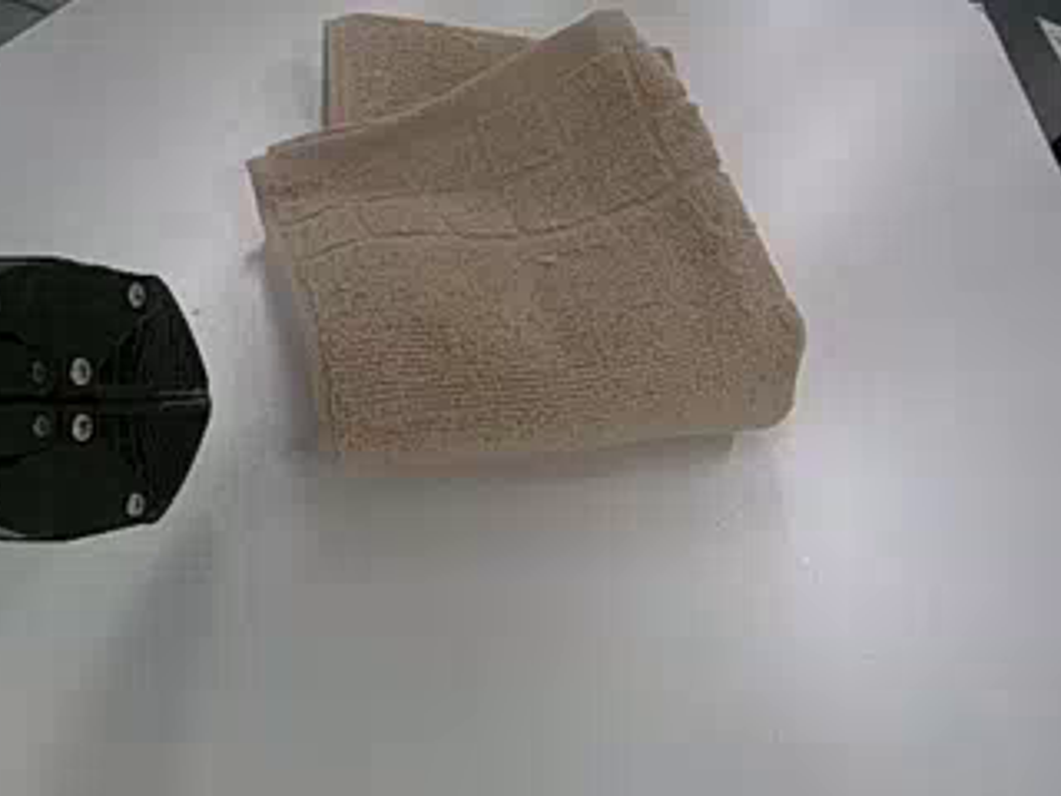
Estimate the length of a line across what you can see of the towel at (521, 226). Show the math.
Actual span ≈ 20.6 cm
Endpoints: (267, 252), (743, 205)
Span in the image = √((743 − 267)² + (252 − 205)²) = 478 px
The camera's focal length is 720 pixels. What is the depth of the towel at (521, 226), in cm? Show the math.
Distance = focal length × actual span ÷ span in the image = 720 × 20.6 ÷ 478 = 31.0 cm
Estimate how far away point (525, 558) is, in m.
0.23
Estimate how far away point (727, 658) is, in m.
0.23
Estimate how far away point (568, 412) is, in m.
0.25
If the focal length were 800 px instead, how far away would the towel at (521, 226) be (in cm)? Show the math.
Distance = focal length × actual span ÷ span in the image = 800 × 20.6 ÷ 478 = 34.5 cm
